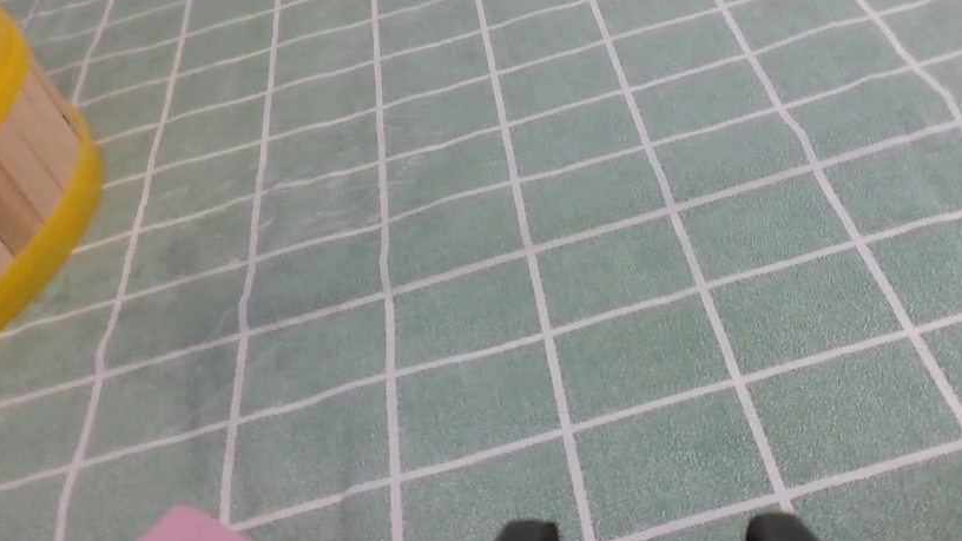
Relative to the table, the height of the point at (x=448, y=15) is 0 mm.
